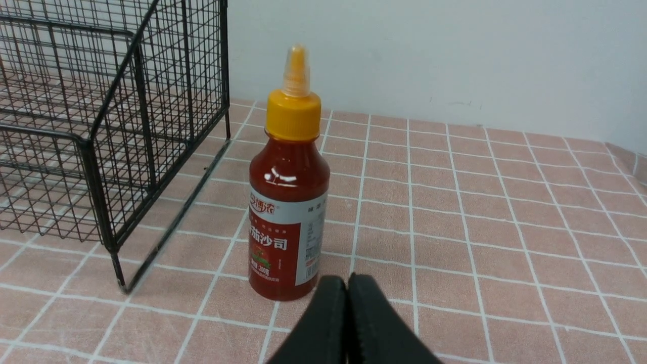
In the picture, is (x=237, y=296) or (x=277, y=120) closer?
(x=277, y=120)

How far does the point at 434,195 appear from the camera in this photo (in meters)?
0.461

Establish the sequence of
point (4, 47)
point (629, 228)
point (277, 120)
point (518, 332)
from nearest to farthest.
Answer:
point (277, 120) < point (518, 332) < point (629, 228) < point (4, 47)

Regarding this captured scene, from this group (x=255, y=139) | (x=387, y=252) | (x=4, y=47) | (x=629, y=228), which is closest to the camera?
(x=387, y=252)

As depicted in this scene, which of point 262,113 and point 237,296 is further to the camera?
point 262,113

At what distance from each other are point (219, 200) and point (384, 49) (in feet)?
0.920

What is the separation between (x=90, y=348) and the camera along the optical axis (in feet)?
0.933

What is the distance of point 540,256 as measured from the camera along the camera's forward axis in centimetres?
39.5

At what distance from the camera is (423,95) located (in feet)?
1.931

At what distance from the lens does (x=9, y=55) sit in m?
0.587

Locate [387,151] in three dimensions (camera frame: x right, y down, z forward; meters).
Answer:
(0.063, -0.045, 0.529)

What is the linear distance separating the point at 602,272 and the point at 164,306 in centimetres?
34.8

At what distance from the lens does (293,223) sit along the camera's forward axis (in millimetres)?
282

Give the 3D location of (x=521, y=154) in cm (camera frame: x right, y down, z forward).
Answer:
(22.5, -4.3, 55.2)

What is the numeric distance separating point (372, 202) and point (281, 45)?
0.249 metres

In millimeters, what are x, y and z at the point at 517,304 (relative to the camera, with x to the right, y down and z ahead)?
(138, 86, 346)

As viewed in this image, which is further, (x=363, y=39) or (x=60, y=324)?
(x=363, y=39)

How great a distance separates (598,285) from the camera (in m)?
0.371

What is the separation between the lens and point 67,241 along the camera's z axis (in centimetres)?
36.2

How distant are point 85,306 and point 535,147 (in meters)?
0.507

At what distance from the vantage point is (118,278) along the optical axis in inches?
12.26

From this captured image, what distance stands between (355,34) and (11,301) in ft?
1.413

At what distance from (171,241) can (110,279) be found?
5.4 centimetres
